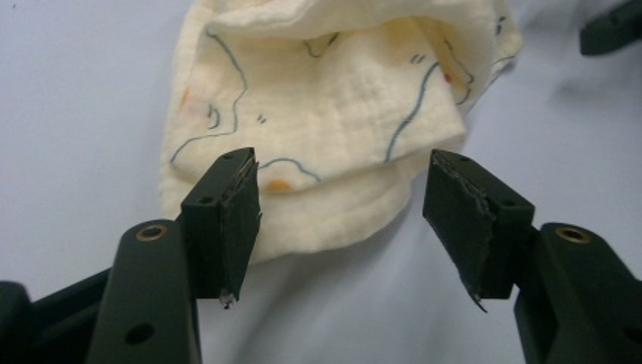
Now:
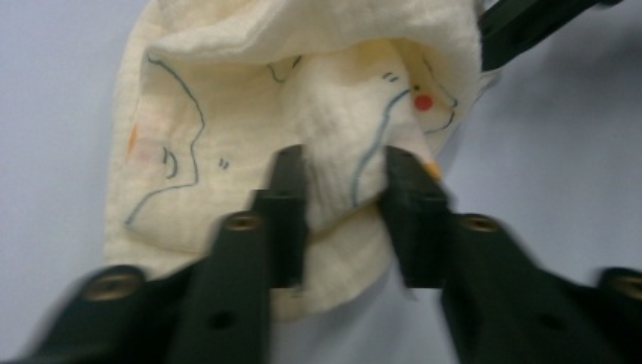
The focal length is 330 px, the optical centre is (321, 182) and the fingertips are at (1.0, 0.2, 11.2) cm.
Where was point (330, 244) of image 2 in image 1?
[351, 190]
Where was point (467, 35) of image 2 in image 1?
[483, 14]
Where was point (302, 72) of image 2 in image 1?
[340, 47]
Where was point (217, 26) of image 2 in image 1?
[264, 6]
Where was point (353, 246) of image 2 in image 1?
[371, 193]
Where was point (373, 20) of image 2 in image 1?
[403, 1]
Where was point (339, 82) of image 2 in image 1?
[376, 57]
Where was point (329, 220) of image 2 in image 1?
[356, 168]
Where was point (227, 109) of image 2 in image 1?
[268, 78]
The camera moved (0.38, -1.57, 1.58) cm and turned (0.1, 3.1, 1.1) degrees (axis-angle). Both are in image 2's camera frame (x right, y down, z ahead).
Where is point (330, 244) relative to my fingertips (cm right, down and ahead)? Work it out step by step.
Match in image 1: (351, 190)
Lens distortion: small
Corrected for the turn = (351, 190) rotated by (-0.1, -3.1, -1.1) degrees = (333, 190)
Shift in y = 190 − 244 = -54 px
Pixels from centre = 190 − 182 = 8 px
Depth = (focal length × move down − pixels from centre × move ahead) ÷ shift = (330 × (-1.57) − 8 × 1.58) ÷ (-54) = (-518.1 − 12.64) ÷ (-54) = -530.74 ÷ (-54) = 9.8 cm
Right of the camera = (x − centre x) × depth ÷ focal length = (330 − 321) × 9.8 ÷ 330 = 0.3 cm
Down from the camera = (y − centre y) × depth ÷ focal length = (244 − 182) × 9.8 ÷ 330 = 1.8 cm
From the fingertips = (right, down, depth) − fingertips = (0.3, 1.8, 9.8) − (1.0, 0.2, 11.2) = (-0.7, 1.6, -1.4) cm
Between the fingers? maybe
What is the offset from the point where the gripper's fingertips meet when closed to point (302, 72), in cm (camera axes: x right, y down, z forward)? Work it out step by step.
Match in image 1: (340, 47)
Lens distortion: small
Corrected for the turn = (340, 47) rotated by (-0.1, -3.1, -1.1) degrees = (320, 48)
Shift in y = 48 − 72 = -24 px
Pixels from centre = 48 − 182 = -134 px
Depth = (focal length × move down − pixels from centre × move ahead) ÷ shift = (330 × (-1.57) − (-134) × 1.58) ÷ (-24) = (-518.1 − (-211.72)) ÷ (-24) = -306.38 ÷ (-24) = 12.8 cm
Right of the camera = (x − centre x) × depth ÷ focal length = (302 − 321) × 12.8 ÷ 330 = -0.7 cm
Down from the camera = (y − centre y) × depth ÷ focal length = (72 − 182) × 12.8 ÷ 330 = -4.3 cm
From the fingertips = (right, down, depth) − fingertips = (-0.7, -4.3, 12.8) − (1.0, 0.2, 11.2) = (-1.7, -4.5, 1.6) cm
Between the fingers? no
